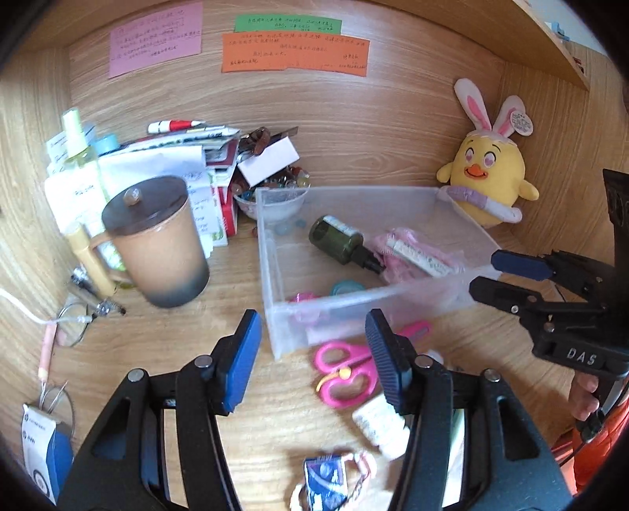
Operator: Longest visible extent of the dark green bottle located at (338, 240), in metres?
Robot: About 0.095 metres
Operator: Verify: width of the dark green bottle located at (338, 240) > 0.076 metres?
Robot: No
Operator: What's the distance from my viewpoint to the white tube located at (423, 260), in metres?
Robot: About 0.220 metres
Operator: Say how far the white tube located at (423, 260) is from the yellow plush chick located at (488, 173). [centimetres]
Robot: About 24.5 centimetres
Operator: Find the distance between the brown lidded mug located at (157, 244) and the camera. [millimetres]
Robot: About 168 millimetres
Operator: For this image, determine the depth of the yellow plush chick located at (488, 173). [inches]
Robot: About 12.1 inches
